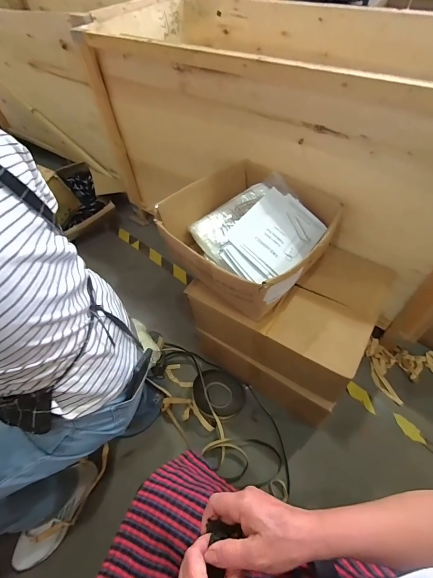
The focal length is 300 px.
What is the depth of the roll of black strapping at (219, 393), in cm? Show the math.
Opposite edges: (212, 369), (212, 424)
Physical size ≈ 17.1 cm
Apparent size = 424 − 369 = 55 px
Distance = focal length × physical size / apparent size = 300 × 17.1 / 55 = 93.3 cm
